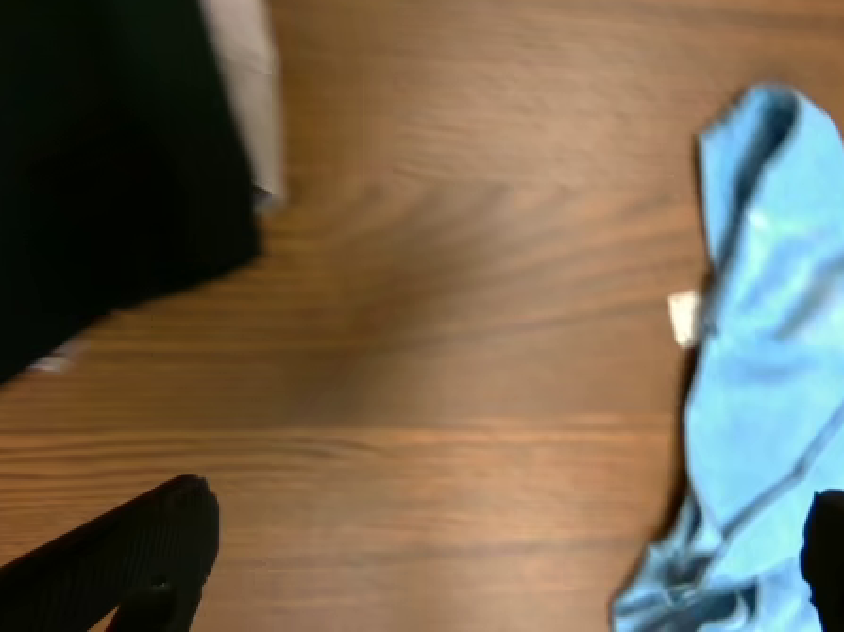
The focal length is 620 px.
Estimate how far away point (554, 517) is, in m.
0.337
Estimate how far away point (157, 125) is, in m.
0.170
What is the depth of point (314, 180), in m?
0.283
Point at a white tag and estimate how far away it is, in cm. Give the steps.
Pixel: (684, 300)
Edge pixels: (684, 293), (684, 348)
Size in pixels = 348 − 293 = 55 px
Actual size ≈ 3.0 cm
Depth = focal length × actual size ÷ size in pixels = 620 × 3.0 ÷ 55 = 33.8 cm
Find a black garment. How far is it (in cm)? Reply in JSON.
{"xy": [84, 210], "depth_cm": 16.1}
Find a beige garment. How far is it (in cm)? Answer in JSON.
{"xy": [263, 116], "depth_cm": 20.8}
